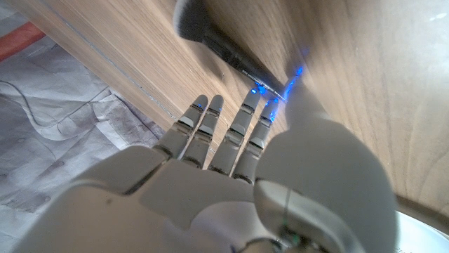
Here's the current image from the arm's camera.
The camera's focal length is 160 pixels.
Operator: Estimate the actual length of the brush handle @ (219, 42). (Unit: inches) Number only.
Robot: 3.3
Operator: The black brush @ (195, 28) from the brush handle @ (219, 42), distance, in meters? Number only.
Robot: 0.021
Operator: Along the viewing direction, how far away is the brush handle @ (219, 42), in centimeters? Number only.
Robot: 13.2
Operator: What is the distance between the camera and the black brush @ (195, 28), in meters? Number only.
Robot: 0.128
